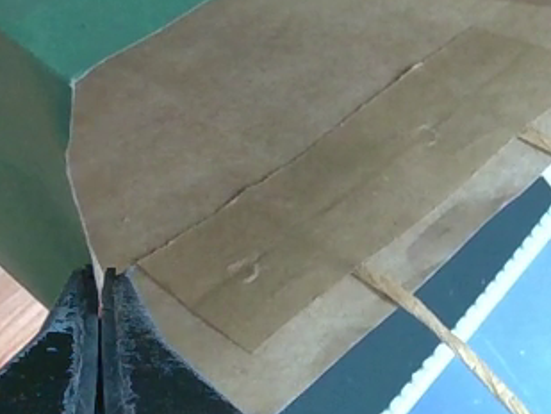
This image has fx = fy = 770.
1. What's the distance from my viewpoint to point (501, 322)? Report lengths in mm. Just the number.
514
2. Quick check: how far is point (501, 322) from point (368, 59)? Report lengths in mm. Just the number.
297
3. Camera distance of point (248, 154)? Report lengths in mm. Just the number.
244
4. what depth is point (275, 122) at
Report lengths in mm. Just the number.
252
5. Tell me the depth offset from point (368, 59) to point (476, 277). Report lengths in mm. Just the number.
238
